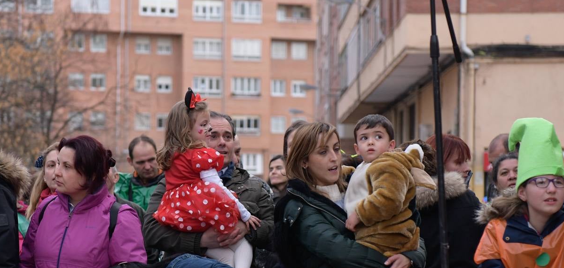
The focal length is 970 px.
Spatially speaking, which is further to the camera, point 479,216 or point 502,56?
point 502,56

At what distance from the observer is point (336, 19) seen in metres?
45.1

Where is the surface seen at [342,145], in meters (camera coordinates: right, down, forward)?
(2.72, 0.53, 43.60)

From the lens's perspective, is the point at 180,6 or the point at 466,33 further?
the point at 180,6

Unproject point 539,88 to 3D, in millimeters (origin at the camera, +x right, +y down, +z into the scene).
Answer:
(6376, -1121, 24441)

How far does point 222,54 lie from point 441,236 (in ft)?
245

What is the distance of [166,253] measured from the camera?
6.65 metres

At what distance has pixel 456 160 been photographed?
7.44m

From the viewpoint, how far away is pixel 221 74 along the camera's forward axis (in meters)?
79.1

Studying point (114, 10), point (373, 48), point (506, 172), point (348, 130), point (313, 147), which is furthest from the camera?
point (114, 10)

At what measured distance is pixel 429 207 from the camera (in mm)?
6654

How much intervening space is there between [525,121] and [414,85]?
2459cm

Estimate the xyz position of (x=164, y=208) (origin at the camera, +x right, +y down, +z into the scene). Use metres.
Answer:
(-0.79, 0.51, 6.52)

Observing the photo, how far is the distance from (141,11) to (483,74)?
182ft

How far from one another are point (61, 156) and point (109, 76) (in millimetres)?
72561

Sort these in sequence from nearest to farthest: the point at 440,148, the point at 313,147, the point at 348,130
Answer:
the point at 440,148
the point at 313,147
the point at 348,130

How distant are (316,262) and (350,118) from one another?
3429 centimetres

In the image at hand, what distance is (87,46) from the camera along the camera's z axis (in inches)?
2865

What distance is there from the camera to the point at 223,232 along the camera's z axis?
641cm

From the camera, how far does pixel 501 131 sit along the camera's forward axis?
24146 mm

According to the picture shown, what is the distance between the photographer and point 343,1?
31240mm

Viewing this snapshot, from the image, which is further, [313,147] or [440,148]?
[313,147]

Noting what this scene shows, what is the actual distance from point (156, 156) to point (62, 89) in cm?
3311
